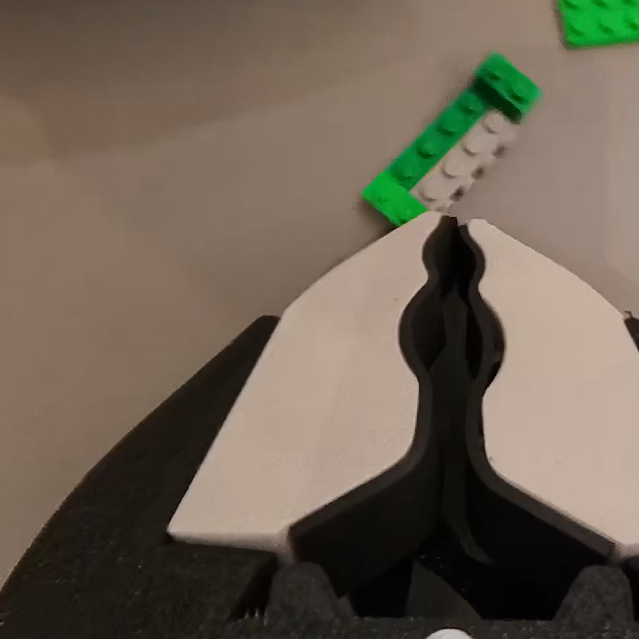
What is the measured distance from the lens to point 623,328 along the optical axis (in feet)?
0.278

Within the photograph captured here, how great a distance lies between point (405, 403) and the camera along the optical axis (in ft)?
0.262

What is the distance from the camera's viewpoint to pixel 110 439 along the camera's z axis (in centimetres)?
14.9

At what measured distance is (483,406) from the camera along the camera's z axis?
0.253ft

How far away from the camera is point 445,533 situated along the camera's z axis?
135 mm

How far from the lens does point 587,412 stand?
2.89 inches

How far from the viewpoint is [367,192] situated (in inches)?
5.54

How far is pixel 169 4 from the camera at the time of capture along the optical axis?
0.517ft
